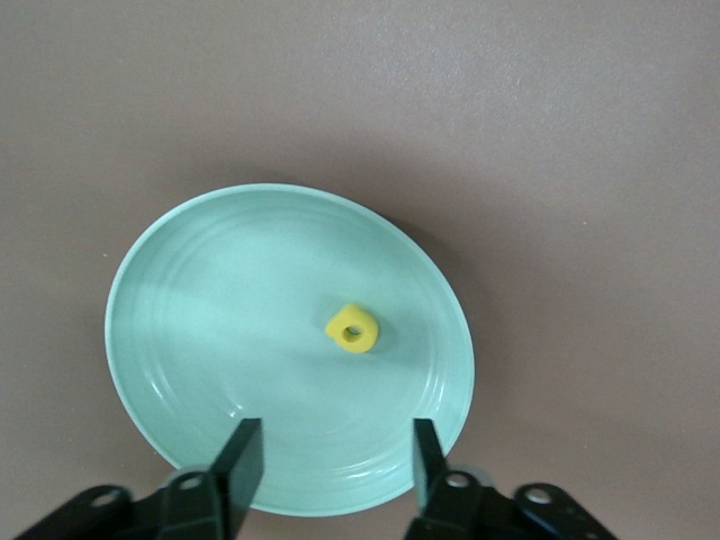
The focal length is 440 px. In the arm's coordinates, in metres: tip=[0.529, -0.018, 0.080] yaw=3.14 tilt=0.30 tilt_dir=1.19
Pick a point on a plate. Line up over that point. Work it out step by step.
Plate: pixel (226, 293)
Going straight down, the gripper lands at: (360, 338)
Gap right in the image ≈ -0.075 m
Gap up in the image ≈ 0.022 m
Image right, in the arm's axes = (cos(yaw), sin(yaw)) = (cos(3.14), sin(3.14)) = (-1.000, 0.002)
Image up, in the arm's axes = (-sin(yaw), cos(yaw)) = (-0.002, -1.000)
Move = gap right × image right + gap up × image up = -0.075 × (-1.000, 0.002) + 0.022 × (-0.002, -1.000) = (0.075, -0.022) m
New position = tip + move = (0.529, -0.018) + (0.075, -0.022) = (0.604, -0.040) m
Length of the move = √(0.075² + (-0.022)²) = 0.078 m
Lined up already (within 0.02 m)? 0.078 ≥ 0.02, so no
